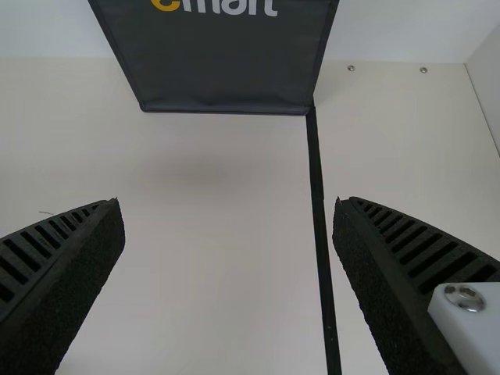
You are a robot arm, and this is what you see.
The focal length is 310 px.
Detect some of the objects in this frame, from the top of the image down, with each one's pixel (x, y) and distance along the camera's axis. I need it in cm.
1. black emart bag: [235, 56]; 43.5 cm
2. black strap: [309, 126]; 53.3 cm

